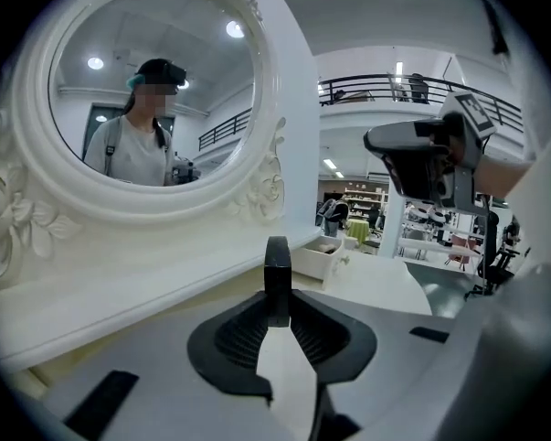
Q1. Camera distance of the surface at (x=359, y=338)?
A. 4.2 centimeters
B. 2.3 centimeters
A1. A. 4.2 centimeters

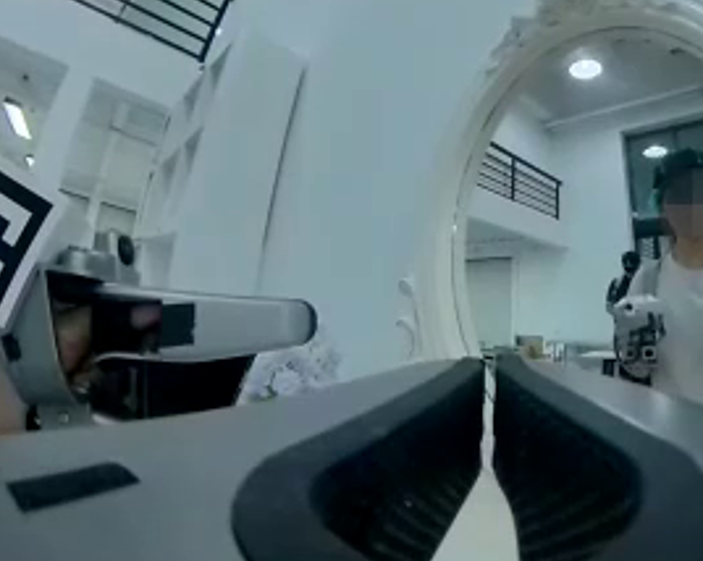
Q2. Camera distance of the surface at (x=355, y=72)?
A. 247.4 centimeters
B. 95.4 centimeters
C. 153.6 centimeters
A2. B. 95.4 centimeters

